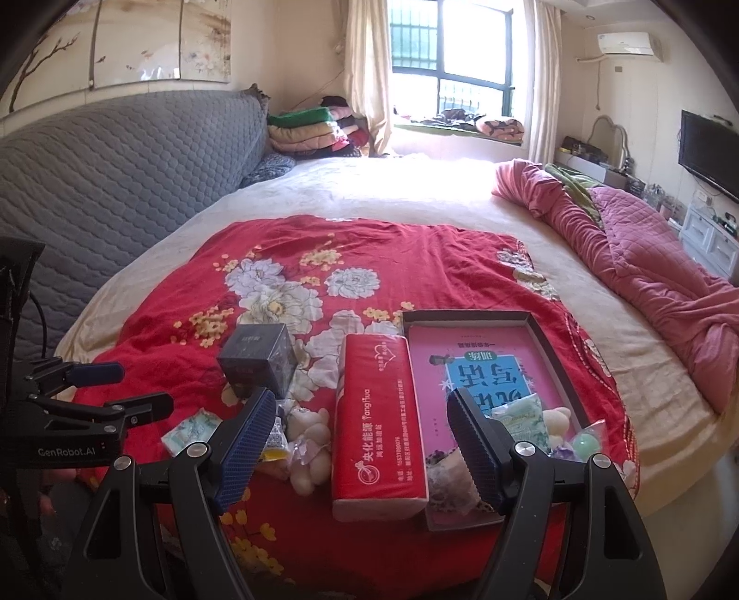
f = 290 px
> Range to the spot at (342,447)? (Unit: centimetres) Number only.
21
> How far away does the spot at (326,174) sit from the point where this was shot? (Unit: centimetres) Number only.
129
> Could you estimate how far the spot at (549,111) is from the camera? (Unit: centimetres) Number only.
184
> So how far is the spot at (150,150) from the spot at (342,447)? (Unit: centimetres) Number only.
110
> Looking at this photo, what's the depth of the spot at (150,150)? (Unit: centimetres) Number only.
66
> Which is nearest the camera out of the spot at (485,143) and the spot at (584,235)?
spot at (584,235)
